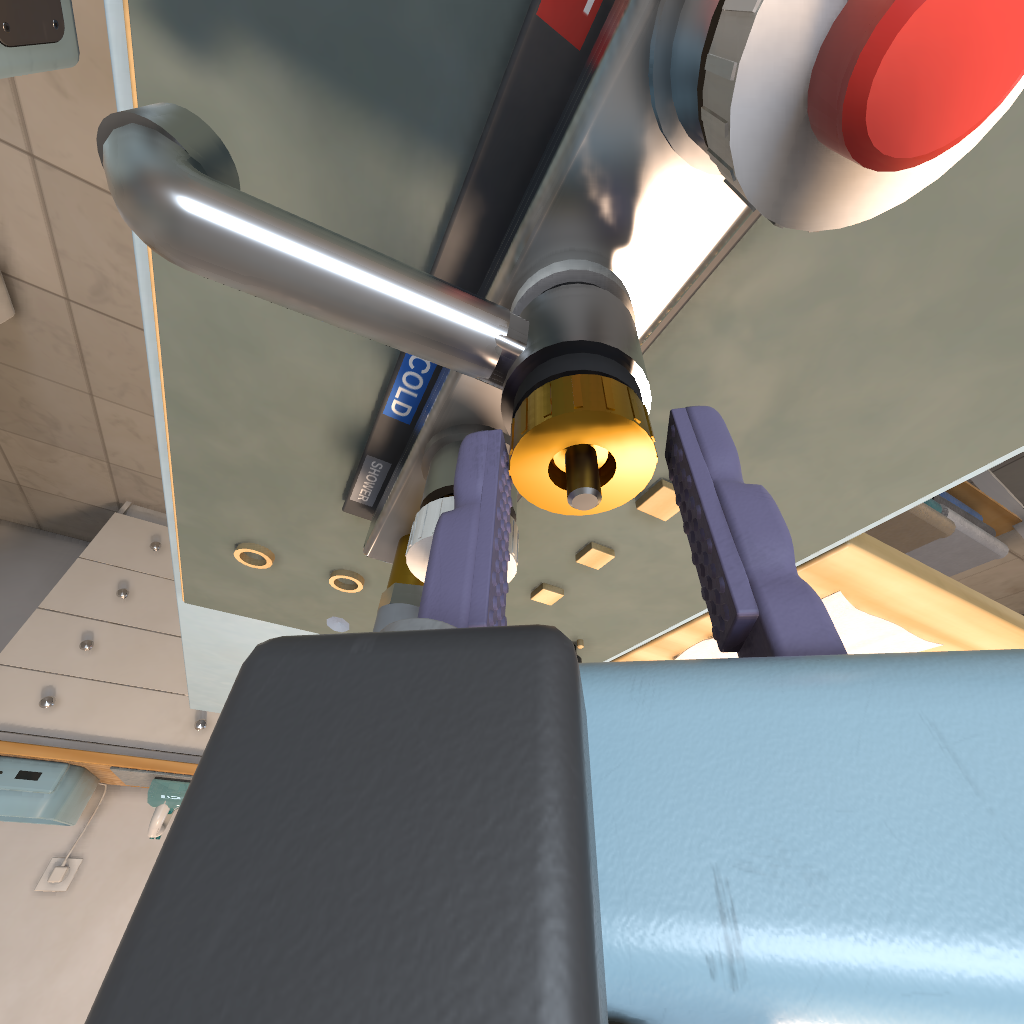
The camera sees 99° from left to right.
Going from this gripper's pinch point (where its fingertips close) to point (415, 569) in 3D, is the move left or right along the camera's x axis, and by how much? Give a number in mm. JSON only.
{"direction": "left", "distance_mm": 39}

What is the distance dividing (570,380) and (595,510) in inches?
1.43

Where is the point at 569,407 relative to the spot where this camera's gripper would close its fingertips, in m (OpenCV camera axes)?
(0.013, -0.007, -0.021)

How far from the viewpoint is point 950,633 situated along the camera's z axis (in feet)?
1.46

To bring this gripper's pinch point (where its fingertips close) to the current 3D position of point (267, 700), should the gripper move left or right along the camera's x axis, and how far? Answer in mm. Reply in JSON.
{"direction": "left", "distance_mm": 20}

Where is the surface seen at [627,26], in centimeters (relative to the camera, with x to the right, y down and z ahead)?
(2.7, -11.4, 10.2)

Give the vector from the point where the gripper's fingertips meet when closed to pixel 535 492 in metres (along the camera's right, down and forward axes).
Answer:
(0.007, 0.011, -0.002)

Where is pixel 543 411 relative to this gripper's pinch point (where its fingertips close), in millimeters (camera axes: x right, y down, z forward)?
(8, -6, -19)

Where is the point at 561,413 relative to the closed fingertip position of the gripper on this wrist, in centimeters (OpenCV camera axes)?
(1.1, -0.5, -2.1)

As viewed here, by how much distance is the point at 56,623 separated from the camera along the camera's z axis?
140.9 centimetres

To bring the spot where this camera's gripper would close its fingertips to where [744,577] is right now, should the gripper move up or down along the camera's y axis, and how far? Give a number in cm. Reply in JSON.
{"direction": "down", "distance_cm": 2.8}

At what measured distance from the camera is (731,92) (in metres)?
0.07

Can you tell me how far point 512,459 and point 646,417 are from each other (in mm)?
34

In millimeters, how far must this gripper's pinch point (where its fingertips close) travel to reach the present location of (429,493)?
71

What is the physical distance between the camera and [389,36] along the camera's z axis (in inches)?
5.32

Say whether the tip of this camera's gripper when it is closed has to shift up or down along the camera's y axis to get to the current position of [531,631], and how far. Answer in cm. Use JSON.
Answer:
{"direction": "down", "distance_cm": 2.7}

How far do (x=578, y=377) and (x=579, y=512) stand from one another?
0.04 metres

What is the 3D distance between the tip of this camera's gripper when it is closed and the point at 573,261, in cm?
7.0

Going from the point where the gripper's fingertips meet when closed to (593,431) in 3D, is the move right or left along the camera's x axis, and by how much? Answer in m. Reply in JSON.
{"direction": "right", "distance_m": 0.019}

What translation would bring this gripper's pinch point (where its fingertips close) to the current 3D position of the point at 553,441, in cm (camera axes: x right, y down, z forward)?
(1.0, 0.0, -1.5)
